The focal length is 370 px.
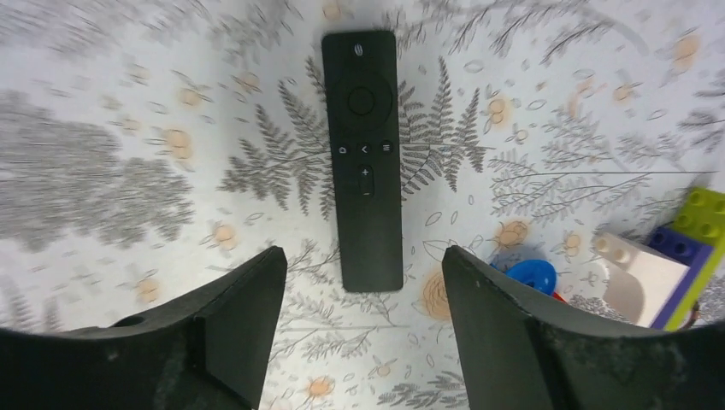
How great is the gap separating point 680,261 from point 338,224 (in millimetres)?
218

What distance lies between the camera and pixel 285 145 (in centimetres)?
21.0

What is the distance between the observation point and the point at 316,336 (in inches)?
9.94

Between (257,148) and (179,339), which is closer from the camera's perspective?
(179,339)

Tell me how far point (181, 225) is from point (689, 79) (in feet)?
1.041

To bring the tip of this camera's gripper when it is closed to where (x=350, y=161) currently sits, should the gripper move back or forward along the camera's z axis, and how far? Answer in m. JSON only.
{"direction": "forward", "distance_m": 0.054}

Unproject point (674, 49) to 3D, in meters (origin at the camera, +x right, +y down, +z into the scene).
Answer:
(0.181, -0.094, 0.214)

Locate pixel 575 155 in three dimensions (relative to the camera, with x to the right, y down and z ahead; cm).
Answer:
(13.1, -3.3, 23.0)

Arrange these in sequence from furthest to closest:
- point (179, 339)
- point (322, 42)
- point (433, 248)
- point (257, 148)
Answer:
point (433, 248), point (257, 148), point (322, 42), point (179, 339)

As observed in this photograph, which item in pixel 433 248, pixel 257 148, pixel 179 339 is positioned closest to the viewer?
pixel 179 339

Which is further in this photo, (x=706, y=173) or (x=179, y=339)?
(x=706, y=173)

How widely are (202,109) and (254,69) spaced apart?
0.036m

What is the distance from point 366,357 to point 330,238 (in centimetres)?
9.5

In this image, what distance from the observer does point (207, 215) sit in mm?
218

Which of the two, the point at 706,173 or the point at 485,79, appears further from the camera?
the point at 706,173

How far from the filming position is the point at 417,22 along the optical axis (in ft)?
0.643

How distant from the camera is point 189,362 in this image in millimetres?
70

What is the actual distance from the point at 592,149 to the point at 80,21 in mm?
292

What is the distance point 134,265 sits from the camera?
0.732 ft

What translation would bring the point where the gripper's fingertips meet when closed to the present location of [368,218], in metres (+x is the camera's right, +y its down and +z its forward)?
(0.002, -0.013, 0.066)

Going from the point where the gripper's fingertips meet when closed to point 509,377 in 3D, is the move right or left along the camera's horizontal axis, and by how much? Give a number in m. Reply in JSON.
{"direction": "right", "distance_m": 0.033}

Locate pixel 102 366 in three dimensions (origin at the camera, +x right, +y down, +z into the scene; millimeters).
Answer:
(-35, 21, 49)

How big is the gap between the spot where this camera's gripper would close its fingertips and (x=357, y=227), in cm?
6.8

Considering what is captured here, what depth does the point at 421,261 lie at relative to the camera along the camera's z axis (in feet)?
0.795

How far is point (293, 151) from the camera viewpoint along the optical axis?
0.693 ft

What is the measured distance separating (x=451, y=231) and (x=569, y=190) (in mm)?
81

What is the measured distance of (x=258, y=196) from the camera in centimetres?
21.8
